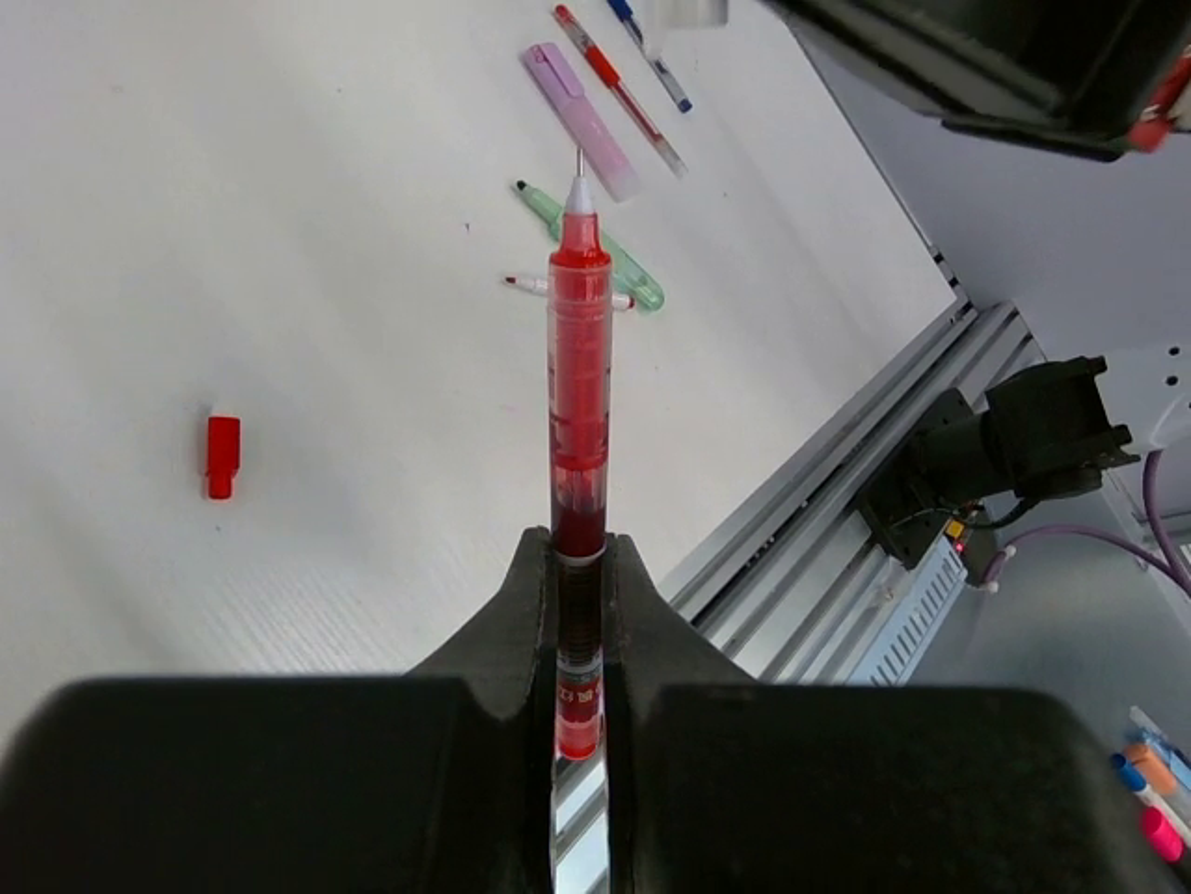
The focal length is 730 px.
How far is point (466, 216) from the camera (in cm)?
41.7
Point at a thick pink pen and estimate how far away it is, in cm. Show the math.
Position in the image: (581, 120)
Edges: (533, 44), (632, 195)
Apparent span = sqrt((632 - 533)^2 + (195 - 44)^2) = 181 px
Real span: about 11.6 cm
Distance from the camera = focal length * real span / apparent span = 730 * 11.6 / 181 = 46.8 cm
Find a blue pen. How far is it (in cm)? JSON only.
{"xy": [655, 64], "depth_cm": 55.9}
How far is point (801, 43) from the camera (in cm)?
70.6
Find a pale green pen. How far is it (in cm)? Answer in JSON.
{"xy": [635, 280], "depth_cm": 46.3}
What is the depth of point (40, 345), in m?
0.284
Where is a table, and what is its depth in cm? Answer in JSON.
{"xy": [281, 226], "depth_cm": 35.5}
